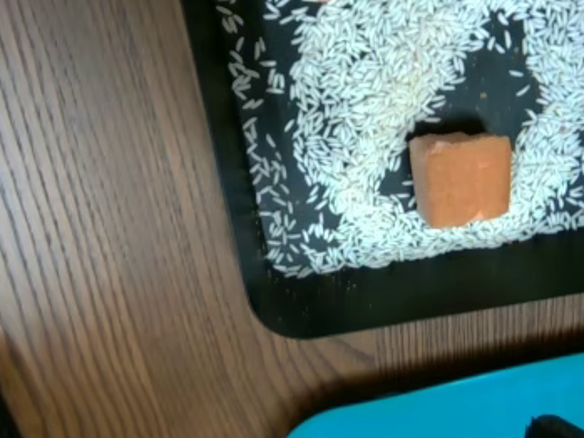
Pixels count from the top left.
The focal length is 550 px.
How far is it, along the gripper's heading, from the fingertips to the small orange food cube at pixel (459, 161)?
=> About 14.3 centimetres.
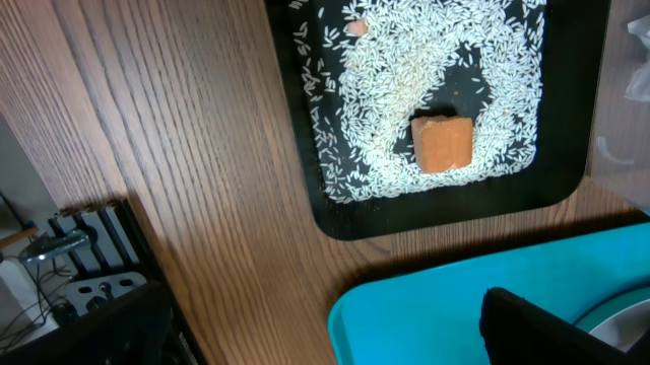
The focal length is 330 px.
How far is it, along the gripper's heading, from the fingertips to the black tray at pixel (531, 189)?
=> About 16.4 centimetres.
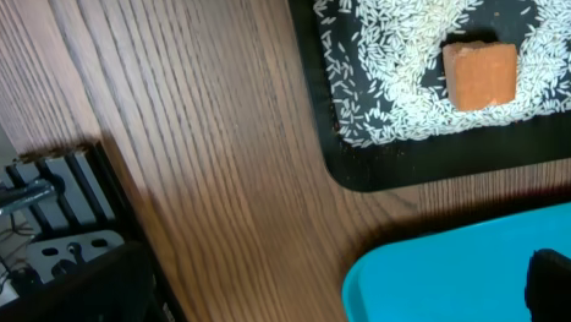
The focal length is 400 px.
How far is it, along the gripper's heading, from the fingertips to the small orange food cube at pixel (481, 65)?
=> About 14.4 centimetres.
